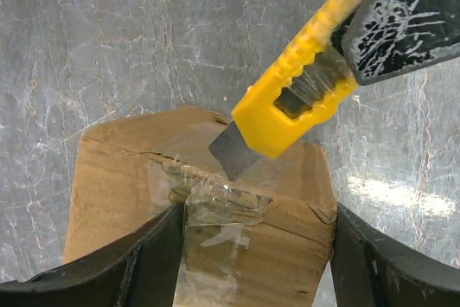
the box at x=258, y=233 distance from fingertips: 1.9 cm.
